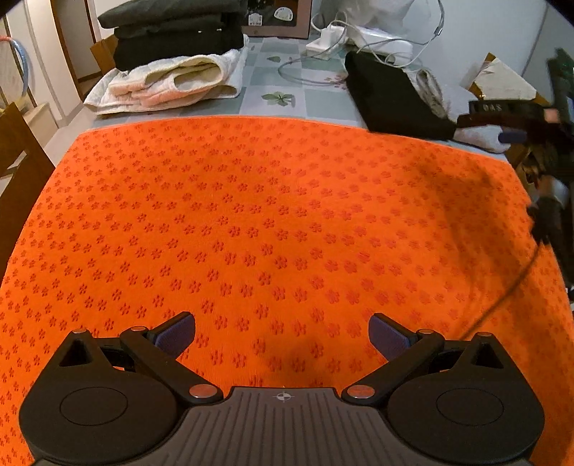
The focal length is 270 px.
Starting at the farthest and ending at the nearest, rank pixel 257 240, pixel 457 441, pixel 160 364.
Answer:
pixel 257 240
pixel 160 364
pixel 457 441

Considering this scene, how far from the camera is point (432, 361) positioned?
0.08 metres

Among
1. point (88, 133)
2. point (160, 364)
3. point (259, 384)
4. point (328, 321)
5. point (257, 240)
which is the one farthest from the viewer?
point (88, 133)

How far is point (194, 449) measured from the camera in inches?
1.57

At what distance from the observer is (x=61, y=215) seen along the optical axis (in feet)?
0.84

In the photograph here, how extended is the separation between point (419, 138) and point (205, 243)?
35.0cm

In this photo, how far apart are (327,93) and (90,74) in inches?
143.27

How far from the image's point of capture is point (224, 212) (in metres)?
0.26

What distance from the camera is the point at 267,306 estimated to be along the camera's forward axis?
0.22m

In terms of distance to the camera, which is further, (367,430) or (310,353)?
(310,353)

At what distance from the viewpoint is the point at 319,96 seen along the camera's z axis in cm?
39.7

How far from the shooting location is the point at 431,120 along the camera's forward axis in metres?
0.35

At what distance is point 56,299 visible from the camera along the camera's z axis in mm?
200

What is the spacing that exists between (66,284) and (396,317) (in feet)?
1.06

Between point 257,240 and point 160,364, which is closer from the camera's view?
point 160,364

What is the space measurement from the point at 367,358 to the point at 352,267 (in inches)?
3.25

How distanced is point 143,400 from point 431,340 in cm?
9.5

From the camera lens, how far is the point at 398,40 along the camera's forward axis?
46.3 cm

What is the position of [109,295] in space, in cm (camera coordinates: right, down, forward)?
(-16.2, 4.3, 21.0)

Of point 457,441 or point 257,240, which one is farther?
point 257,240

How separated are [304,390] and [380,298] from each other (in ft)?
0.59

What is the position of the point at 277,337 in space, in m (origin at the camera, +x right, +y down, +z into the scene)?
(-0.005, 0.069, 0.203)

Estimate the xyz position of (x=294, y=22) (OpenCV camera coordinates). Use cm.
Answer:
(3.1, -63.1, 55.0)
